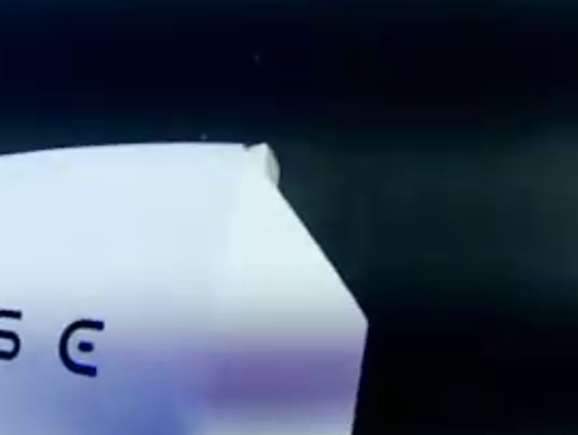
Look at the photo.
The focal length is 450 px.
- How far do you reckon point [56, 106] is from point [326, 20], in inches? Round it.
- 4 inches
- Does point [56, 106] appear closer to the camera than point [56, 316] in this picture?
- no
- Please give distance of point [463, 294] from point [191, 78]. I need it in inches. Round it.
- 5 inches
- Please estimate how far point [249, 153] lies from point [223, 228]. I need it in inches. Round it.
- 1 inch
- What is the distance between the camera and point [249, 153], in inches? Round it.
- 5 inches
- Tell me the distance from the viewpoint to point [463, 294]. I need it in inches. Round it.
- 6 inches
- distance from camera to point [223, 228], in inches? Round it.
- 5 inches
